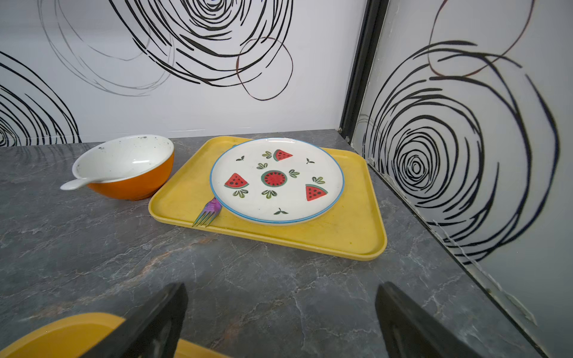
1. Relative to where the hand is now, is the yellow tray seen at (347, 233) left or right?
right
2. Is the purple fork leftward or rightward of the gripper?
left
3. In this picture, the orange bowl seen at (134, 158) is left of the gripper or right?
left
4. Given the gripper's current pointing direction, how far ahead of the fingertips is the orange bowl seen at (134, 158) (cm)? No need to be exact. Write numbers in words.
twenty-four centimetres
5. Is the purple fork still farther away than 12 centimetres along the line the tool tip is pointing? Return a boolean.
true
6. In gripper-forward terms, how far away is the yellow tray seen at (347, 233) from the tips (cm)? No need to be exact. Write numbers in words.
fourteen centimetres
